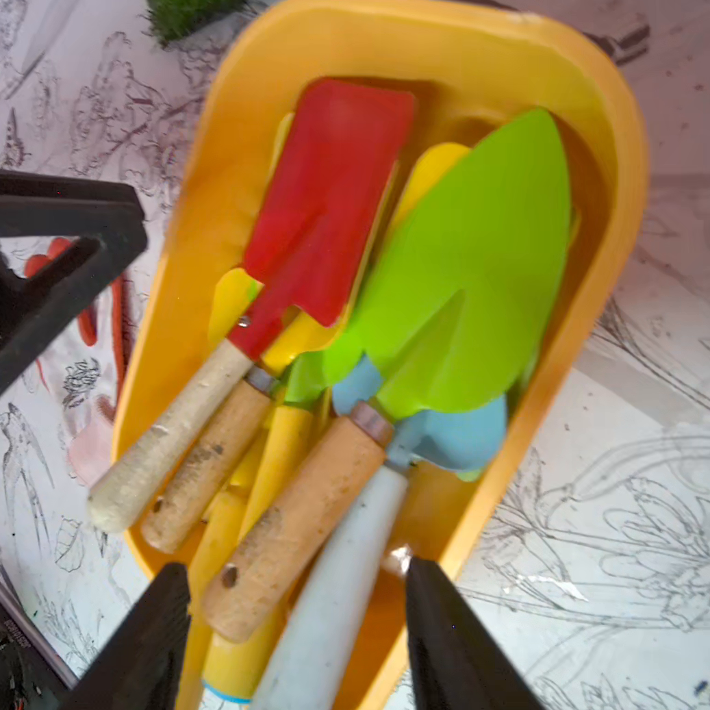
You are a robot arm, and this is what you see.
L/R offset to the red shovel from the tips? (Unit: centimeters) 0.4 cm right
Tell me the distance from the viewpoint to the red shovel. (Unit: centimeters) 19.1 cm
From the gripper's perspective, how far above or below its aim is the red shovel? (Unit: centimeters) 3.3 cm up
